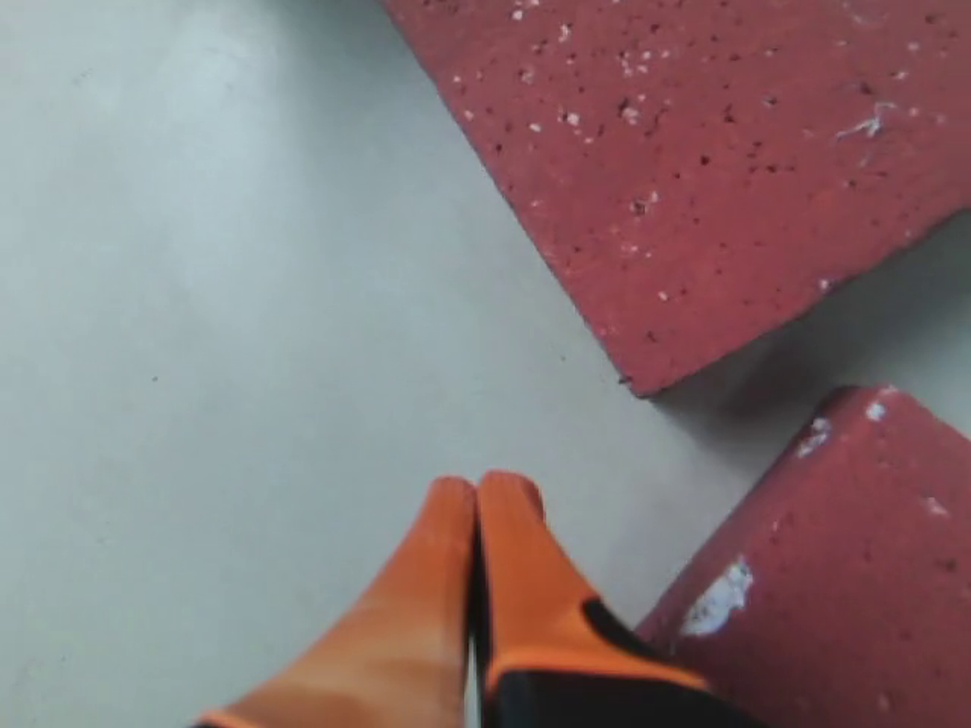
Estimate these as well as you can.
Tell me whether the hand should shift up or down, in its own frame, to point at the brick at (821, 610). down
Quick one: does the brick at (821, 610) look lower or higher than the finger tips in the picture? lower
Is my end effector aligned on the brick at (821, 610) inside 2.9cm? nope
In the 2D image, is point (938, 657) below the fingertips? yep
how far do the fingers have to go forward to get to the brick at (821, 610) 0.9cm
